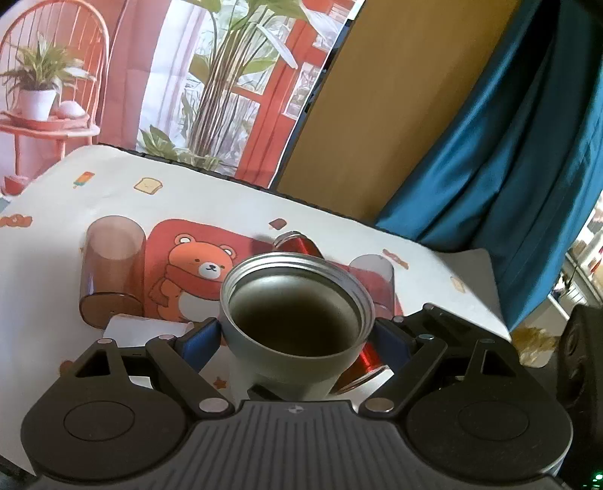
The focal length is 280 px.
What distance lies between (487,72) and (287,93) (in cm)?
44.5

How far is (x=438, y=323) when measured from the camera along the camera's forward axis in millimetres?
160

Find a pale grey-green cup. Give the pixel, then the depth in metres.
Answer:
[294, 339], 0.168 metres

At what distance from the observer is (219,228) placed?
0.389 m

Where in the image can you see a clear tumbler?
[373, 279]

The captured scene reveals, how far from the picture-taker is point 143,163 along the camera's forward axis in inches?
16.91

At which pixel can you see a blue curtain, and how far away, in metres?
[528, 151], 0.366 metres

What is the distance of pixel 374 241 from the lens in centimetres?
53.9

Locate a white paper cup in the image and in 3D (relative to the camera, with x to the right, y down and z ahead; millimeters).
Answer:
(143,332), at (-113, 57, 182)

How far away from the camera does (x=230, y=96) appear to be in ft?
1.834

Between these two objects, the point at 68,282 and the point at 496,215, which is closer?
the point at 68,282

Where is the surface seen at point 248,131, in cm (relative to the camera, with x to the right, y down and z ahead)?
(-11.7, -29.8, 62.9)

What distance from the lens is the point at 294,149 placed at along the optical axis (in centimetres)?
67.7

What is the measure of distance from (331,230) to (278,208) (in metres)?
0.101

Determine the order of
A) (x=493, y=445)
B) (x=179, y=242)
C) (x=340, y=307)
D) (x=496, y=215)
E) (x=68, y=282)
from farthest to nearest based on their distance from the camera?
1. (x=496, y=215)
2. (x=179, y=242)
3. (x=68, y=282)
4. (x=340, y=307)
5. (x=493, y=445)

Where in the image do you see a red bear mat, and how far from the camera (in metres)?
[200, 271], 0.318 metres

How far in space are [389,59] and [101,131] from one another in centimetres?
69.2

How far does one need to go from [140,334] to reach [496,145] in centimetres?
61.4

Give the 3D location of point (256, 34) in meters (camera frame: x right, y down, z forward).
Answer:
(-0.086, -0.473, 0.464)

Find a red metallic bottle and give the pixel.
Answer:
[362, 354]

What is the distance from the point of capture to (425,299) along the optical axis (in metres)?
0.467

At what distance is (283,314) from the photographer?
16.5 cm

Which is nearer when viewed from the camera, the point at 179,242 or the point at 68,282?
the point at 68,282
